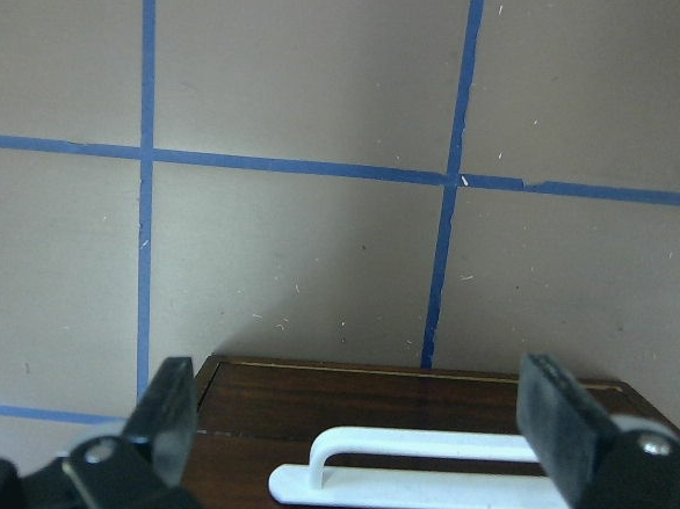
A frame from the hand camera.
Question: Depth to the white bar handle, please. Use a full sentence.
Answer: The image puts the white bar handle at a depth of 287 millimeters.

